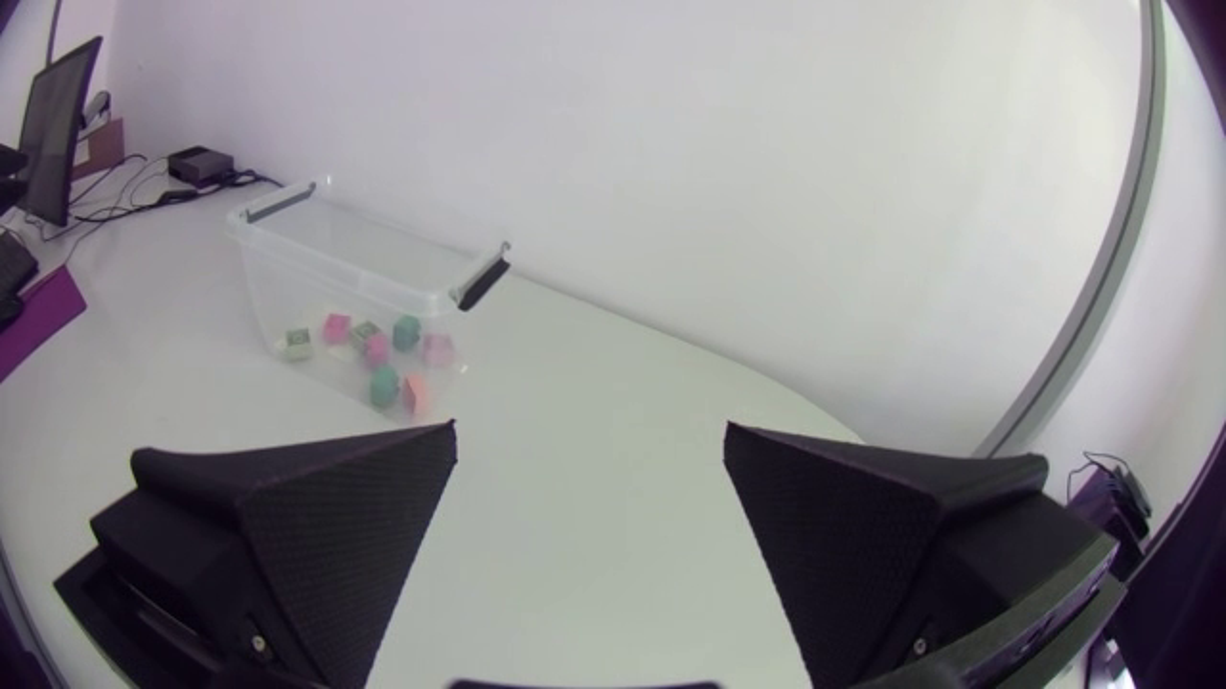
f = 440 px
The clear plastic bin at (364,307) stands 0.179 meters high.
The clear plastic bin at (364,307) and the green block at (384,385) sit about 0.108 meters from each other.
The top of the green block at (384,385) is 0.053 meters above the table.
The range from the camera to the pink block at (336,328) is 0.363 meters.
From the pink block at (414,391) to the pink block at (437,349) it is 0.079 meters.
